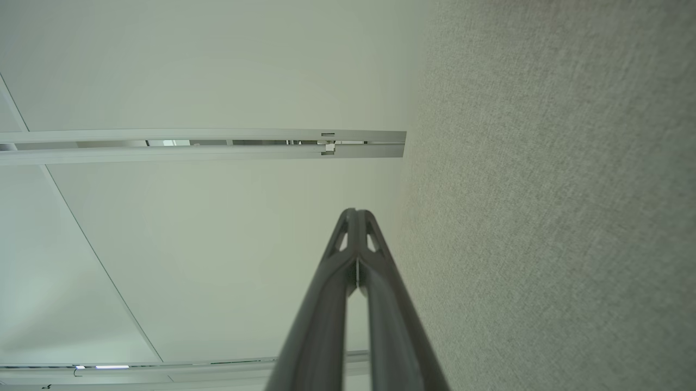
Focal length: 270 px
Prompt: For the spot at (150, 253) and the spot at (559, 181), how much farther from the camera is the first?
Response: 58.2cm.

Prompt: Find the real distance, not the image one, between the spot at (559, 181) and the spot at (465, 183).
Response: 9.0cm.

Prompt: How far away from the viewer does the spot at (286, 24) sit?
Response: 50.4cm.

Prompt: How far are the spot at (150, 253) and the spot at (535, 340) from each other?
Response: 86.0cm.

